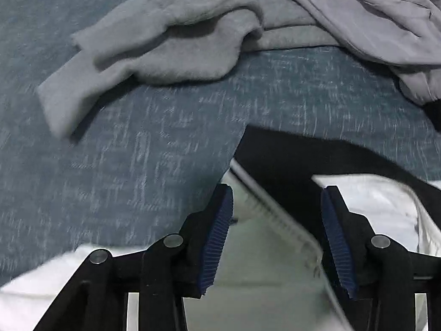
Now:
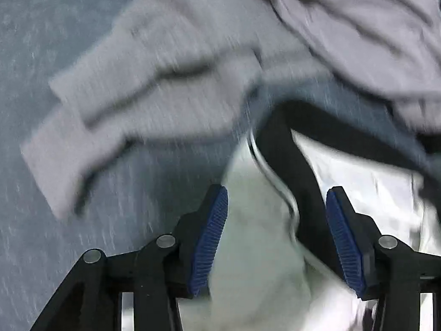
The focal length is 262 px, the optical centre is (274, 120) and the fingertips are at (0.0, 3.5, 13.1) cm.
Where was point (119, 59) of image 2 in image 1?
[134, 16]
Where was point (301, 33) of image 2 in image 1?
[307, 5]
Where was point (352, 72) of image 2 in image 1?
[355, 41]
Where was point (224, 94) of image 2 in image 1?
[223, 44]
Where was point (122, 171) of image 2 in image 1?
[122, 105]
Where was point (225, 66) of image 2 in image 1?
[227, 21]
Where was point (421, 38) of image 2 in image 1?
[428, 14]
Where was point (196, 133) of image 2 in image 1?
[194, 74]
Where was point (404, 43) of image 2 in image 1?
[410, 17]
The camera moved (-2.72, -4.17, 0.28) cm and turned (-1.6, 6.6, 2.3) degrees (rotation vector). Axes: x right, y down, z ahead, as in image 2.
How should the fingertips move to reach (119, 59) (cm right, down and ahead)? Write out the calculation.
In image 1: (134, 16)
Lens distortion: too large to triangulate
Estimated depth ≈ 15.7 cm
Right of the camera ≈ -10.9 cm
Down from the camera ≈ -4.4 cm
From the fingertips = (right, down, depth) − fingertips = (-10.9, -4.4, 15.7) − (0.0, 3.5, 13.1) = (-10.9, -7.9, 2.6) cm
Between the fingers? no
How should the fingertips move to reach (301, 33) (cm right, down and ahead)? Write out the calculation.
In image 1: (307, 5)
Lens distortion: too large to triangulate
Estimated depth ≈ 24.6 cm
Right of the camera ≈ 2.7 cm
Down from the camera ≈ -8.6 cm
From the fingertips = (right, down, depth) − fingertips = (2.7, -8.6, 24.6) − (0.0, 3.5, 13.1) = (2.7, -12.1, 11.5) cm
Between the fingers? no
